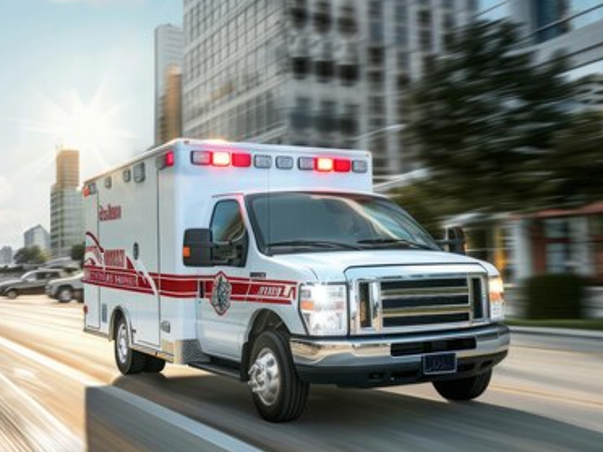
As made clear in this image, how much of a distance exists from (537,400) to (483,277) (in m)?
1.56

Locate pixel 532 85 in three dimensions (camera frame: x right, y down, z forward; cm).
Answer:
(610, -372, 2109)

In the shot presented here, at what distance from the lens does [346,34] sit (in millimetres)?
62739

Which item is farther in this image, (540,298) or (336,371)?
(540,298)

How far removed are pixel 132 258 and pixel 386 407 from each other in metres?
3.94

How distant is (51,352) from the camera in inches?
522

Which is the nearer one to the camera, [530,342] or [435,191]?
[530,342]

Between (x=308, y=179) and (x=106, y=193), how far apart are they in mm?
3377

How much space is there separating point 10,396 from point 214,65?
2441 inches

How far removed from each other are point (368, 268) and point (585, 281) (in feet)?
52.7

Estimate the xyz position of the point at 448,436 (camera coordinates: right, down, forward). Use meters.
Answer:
(1.11, 1.60, 5.96)

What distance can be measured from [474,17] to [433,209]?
1960 centimetres

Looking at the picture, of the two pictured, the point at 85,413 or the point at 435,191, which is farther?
the point at 435,191

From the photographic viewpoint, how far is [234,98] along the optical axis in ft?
208

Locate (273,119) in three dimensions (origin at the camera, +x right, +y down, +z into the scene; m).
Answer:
(-2.01, -7.62, 57.59)

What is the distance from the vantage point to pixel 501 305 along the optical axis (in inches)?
275

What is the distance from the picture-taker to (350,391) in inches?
327

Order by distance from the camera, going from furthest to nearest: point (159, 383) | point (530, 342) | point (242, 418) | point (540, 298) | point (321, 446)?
1. point (540, 298)
2. point (530, 342)
3. point (159, 383)
4. point (242, 418)
5. point (321, 446)

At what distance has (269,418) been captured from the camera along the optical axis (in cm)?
661

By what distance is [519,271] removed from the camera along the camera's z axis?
34.7 m

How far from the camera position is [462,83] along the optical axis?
2164cm

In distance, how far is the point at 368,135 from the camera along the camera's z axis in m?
60.4

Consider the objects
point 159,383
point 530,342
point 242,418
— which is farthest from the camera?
point 530,342
